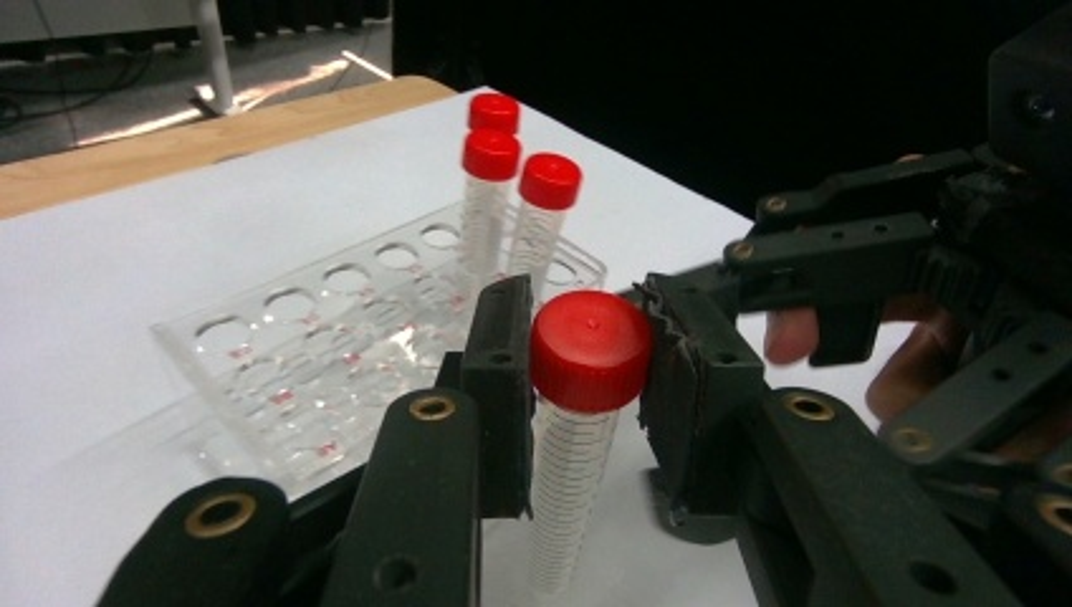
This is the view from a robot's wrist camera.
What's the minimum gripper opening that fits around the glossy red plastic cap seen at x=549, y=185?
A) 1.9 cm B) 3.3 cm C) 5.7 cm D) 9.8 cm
A
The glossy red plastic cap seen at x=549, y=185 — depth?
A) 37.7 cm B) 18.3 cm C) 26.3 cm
B
